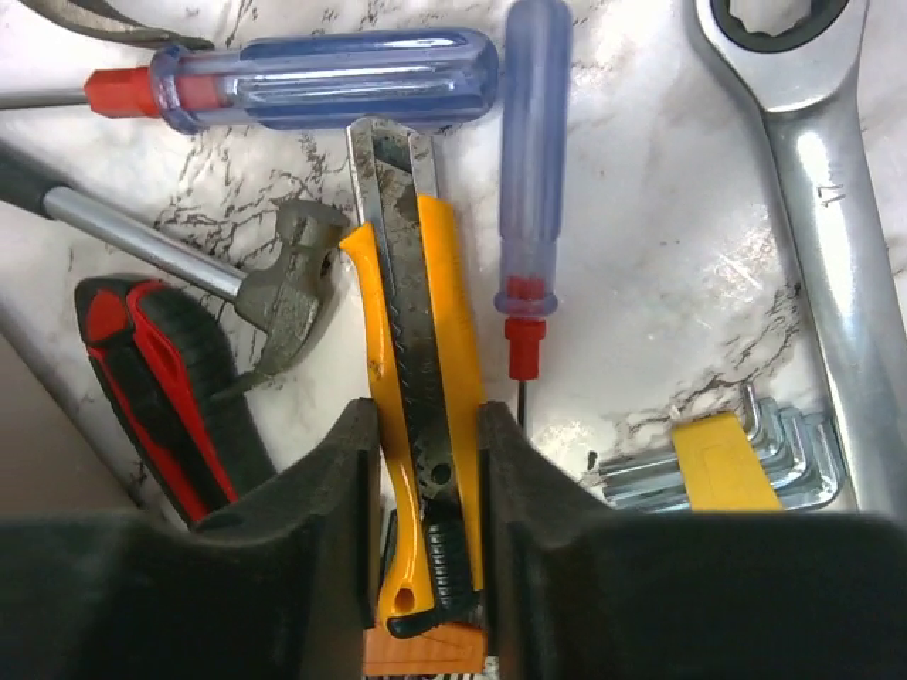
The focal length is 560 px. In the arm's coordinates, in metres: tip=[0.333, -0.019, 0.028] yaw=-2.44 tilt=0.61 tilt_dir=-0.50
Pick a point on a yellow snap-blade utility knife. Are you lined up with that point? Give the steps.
Yellow snap-blade utility knife: pixel (418, 326)
Spot straight below the gripper: (434, 416)
Error right in the image ≈ -0.004 m
Error up in the image ≈ 0.025 m
Image right, in the arm's axes = (cos(yaw), sin(yaw)) = (cos(-2.44), sin(-2.44)) = (-0.764, -0.645)
Image up, in the arm's axes = (-sin(yaw), cos(yaw)) = (0.645, -0.764)
Move = error right · image right + error up · image up = -0.004 · (-0.764, -0.645) + 0.025 · (0.645, -0.764) = (0.019, -0.017) m
New position = tip + move = (0.333, -0.019) + (0.019, -0.017) = (0.352, -0.036) m
Distance to move = √(0.019² + (-0.017)²) = 0.025 m
Lined up (within 0.02 m)? 0.025 ≥ 0.02, so no
